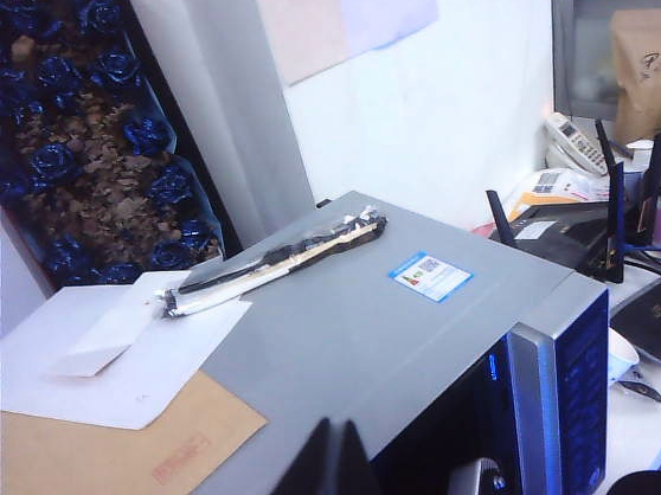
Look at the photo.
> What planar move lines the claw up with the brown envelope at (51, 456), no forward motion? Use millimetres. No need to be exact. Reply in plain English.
215 mm left and 234 mm down in the gripper's frame.
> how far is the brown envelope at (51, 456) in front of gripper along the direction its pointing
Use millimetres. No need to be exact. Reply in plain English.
Around 166 mm to go.
